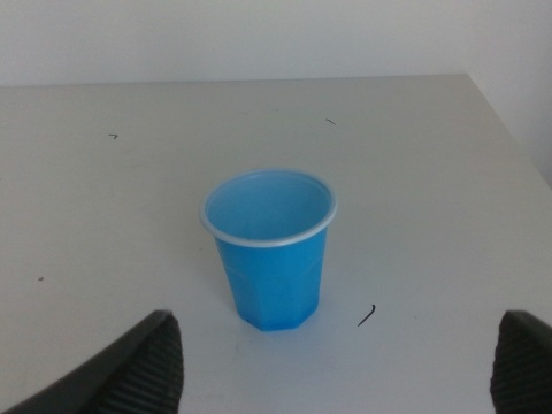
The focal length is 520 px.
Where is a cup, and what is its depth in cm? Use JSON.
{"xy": [268, 212], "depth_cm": 31.8}
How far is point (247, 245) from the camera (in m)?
0.251
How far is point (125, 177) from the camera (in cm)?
44.6
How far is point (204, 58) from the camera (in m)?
0.624
